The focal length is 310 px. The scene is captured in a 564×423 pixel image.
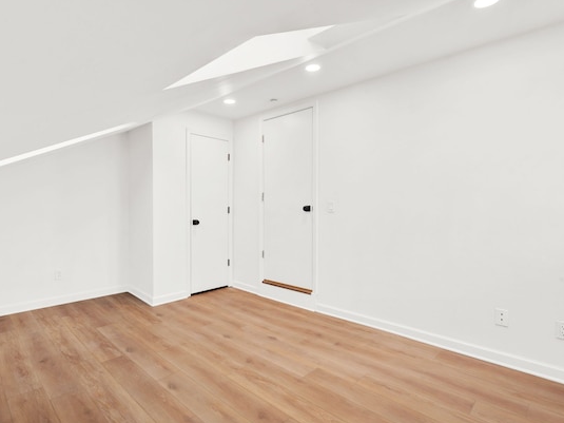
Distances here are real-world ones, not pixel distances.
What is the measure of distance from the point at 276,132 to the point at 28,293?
3274mm

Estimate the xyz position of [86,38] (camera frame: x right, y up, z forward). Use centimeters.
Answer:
(-38, 33, 57)

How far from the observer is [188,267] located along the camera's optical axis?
369cm

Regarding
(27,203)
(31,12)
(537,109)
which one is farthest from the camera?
(27,203)

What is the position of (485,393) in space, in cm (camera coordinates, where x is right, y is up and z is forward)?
(124, -112, 194)

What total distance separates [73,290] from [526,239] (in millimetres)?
4378

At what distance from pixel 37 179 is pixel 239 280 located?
2.61 meters

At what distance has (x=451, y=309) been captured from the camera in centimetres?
251

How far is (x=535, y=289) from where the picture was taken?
2.21m

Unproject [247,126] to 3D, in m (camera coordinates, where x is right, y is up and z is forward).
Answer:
(-0.47, 1.12, 3.99)

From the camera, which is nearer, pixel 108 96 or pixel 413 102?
pixel 108 96

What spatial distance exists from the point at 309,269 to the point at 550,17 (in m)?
2.68

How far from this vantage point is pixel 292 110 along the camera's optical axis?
3493 millimetres

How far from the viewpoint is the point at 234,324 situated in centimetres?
291

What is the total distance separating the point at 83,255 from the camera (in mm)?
3502

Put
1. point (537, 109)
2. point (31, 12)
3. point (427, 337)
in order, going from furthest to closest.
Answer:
point (427, 337) → point (537, 109) → point (31, 12)

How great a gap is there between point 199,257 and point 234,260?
0.53 m

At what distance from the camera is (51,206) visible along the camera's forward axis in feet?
10.7

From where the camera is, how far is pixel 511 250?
2.29 m

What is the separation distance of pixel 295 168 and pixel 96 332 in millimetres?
2551

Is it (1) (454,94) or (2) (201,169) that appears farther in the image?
(2) (201,169)

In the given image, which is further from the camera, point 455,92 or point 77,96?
point 455,92

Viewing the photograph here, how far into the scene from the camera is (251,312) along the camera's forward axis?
3.23m
